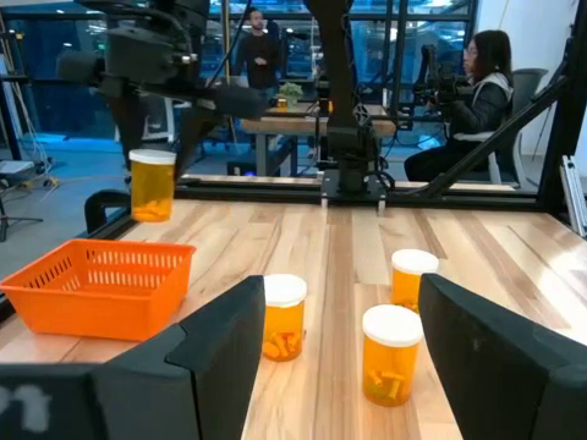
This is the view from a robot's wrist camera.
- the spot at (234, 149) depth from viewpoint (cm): 362.1
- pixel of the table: (338, 263)
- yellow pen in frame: No
